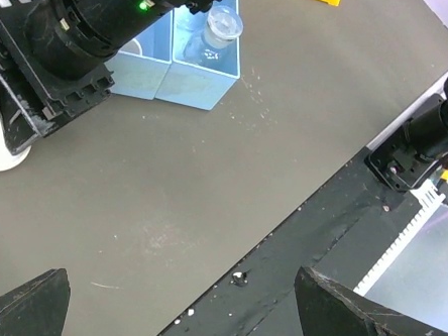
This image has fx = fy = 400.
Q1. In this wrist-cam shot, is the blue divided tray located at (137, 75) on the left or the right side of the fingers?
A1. Easy: left.

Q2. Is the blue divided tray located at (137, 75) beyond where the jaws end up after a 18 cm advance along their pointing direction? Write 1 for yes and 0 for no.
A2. 1

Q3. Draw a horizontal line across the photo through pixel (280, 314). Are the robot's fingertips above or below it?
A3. The robot's fingertips appear above pixel (280, 314) in the photo.

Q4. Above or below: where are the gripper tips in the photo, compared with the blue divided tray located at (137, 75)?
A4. The gripper tips appear below the blue divided tray located at (137, 75) in the photo.

